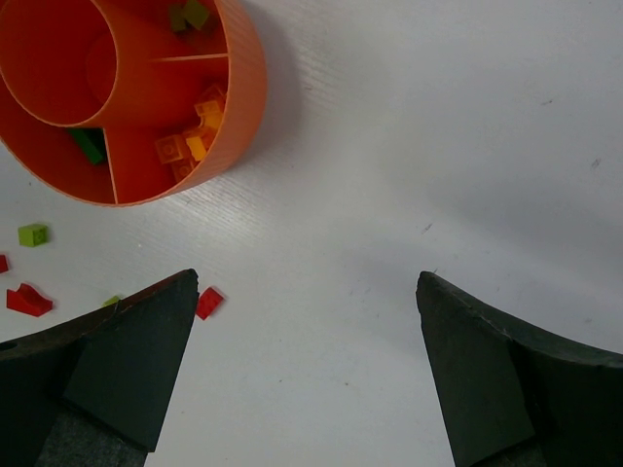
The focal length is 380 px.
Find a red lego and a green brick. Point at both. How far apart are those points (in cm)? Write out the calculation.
Red lego: pixel (26, 301), depth ≈ 33.8 cm
Green brick: pixel (33, 235), depth ≈ 32.2 cm
Difference across the image ≈ 6.1 cm
Depth difference = 33.8 − 32.2 = 1.6 cm
Straight-line distance = √(difference across the image² + depth difference²) = √(6.1² + 1.6²) = 6.3 cm
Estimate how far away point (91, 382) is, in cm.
8.1
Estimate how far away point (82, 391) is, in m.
0.078
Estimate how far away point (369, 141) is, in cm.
27.7
